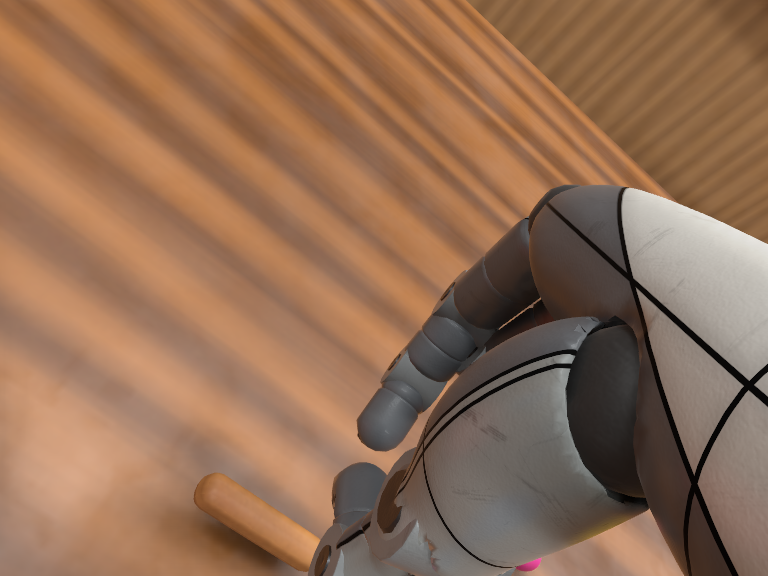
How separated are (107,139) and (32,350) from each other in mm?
117

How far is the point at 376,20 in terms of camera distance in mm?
510

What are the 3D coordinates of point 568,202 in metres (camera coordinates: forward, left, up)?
(0.121, -0.036, 0.017)

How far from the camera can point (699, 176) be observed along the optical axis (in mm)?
1416

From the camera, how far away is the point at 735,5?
1180 mm

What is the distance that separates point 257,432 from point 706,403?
0.23 m

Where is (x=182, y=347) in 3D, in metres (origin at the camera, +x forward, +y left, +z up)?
(0.271, 0.089, -0.026)

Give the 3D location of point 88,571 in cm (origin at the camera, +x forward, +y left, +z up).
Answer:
(21.1, 10.2, -9.7)

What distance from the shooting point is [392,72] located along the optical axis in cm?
48.4

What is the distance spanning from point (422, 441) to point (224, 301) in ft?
0.68

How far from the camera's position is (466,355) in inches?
7.12

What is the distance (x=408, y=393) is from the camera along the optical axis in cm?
18.0

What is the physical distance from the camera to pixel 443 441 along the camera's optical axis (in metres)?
0.10

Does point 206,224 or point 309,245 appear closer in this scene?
point 206,224

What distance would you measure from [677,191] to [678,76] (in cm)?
28.1

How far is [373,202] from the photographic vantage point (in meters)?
0.39

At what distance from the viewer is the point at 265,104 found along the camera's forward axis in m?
0.38

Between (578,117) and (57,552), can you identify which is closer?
(57,552)

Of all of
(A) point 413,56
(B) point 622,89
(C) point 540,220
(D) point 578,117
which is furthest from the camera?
(B) point 622,89

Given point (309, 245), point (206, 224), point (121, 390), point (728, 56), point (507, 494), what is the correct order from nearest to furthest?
point (507, 494) → point (121, 390) → point (206, 224) → point (309, 245) → point (728, 56)

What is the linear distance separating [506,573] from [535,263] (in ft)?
0.19

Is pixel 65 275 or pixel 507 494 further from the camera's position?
pixel 65 275
